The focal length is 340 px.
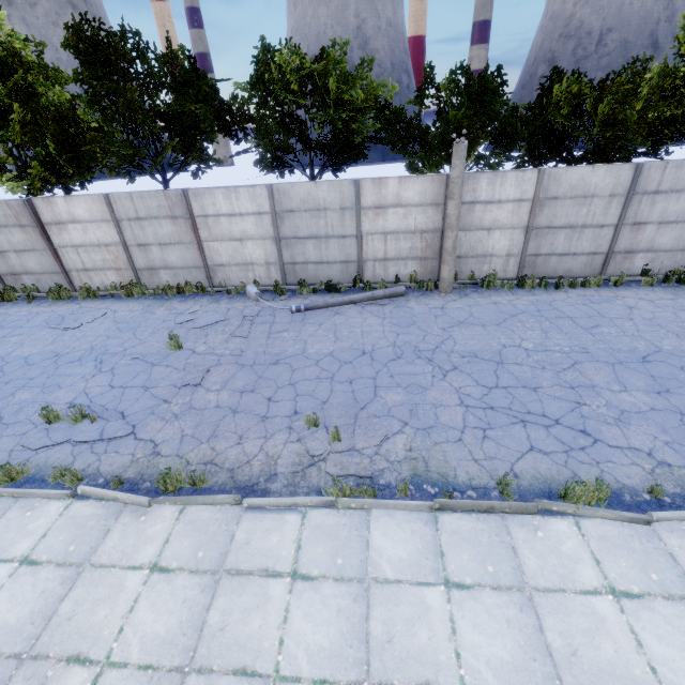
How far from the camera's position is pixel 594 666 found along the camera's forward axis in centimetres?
366

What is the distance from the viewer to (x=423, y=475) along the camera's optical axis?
5.80 meters

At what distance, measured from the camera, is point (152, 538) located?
5141 millimetres

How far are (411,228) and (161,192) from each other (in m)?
8.99

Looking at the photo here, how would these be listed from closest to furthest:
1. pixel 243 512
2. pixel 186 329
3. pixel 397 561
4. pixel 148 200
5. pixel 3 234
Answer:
1. pixel 397 561
2. pixel 243 512
3. pixel 186 329
4. pixel 148 200
5. pixel 3 234

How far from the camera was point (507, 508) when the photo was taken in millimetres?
5113

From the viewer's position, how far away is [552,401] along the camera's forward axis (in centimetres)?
714

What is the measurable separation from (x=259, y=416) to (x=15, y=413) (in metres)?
5.77

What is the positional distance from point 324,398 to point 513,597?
4.65 m

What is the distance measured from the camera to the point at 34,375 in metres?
9.20

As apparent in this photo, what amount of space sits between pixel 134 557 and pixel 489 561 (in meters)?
4.99

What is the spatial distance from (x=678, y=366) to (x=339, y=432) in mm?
8005

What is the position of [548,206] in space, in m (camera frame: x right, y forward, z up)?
(6.89, 11.45, 4.56)

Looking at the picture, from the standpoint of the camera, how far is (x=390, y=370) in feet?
27.6

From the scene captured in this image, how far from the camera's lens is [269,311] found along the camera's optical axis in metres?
11.7

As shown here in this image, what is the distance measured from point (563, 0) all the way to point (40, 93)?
87.0 m

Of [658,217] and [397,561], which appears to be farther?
[658,217]

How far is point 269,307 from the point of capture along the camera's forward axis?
1202 centimetres

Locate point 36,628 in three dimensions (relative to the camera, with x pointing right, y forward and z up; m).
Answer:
(-3.79, 4.25, -3.55)

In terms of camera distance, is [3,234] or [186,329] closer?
[186,329]

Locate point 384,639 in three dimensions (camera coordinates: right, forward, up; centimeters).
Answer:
(49, 396, -343)

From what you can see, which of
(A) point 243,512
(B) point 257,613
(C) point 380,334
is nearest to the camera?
(B) point 257,613

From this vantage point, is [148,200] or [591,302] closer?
[591,302]
